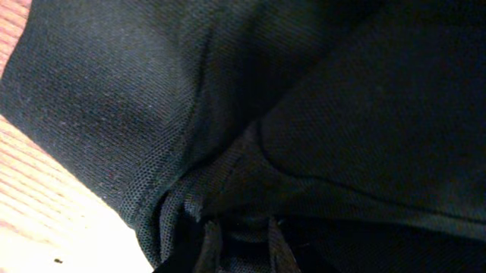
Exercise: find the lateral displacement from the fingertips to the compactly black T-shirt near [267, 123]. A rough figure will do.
9 mm to the right

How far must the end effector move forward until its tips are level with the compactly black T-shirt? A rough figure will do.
11 mm

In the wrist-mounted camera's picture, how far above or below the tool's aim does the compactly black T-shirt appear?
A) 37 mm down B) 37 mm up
B)

